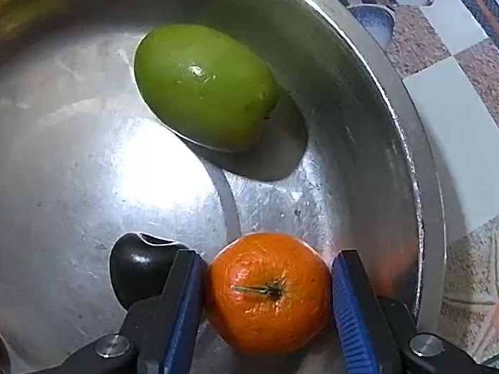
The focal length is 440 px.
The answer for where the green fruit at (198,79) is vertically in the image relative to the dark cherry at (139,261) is up.
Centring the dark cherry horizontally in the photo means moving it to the right.
